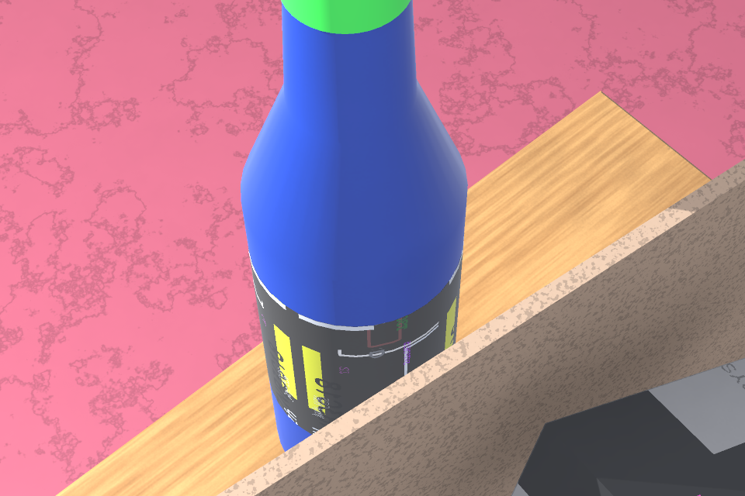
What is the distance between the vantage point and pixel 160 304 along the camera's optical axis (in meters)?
1.608

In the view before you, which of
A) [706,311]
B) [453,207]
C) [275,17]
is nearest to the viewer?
[453,207]

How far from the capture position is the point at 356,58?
0.302 m

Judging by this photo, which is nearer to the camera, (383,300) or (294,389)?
(383,300)

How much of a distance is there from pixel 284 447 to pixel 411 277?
136 millimetres

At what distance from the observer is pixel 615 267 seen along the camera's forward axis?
1.038ft

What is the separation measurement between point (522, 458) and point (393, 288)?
0.063 metres

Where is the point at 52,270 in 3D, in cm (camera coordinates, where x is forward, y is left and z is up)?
(163.5, 37.7, -2.7)

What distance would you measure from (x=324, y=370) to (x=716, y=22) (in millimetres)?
1551

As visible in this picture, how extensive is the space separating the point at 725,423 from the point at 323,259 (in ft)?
0.348

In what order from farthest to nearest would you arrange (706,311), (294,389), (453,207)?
(294,389) → (706,311) → (453,207)

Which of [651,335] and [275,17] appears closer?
[651,335]

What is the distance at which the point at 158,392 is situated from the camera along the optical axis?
1.546m

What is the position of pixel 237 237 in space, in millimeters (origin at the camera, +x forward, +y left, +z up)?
(1657, 161, 13)

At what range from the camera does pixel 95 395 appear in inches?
60.82

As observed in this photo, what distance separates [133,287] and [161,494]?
1172 mm

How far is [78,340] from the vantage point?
5.194ft

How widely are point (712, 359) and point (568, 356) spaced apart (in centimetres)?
10.0

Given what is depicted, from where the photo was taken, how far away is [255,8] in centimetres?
185.6

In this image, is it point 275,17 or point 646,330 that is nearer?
point 646,330

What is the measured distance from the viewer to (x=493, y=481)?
377mm

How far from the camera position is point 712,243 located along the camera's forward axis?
34.5cm

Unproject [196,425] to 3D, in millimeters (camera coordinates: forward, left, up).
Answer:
(481, 61, -62)
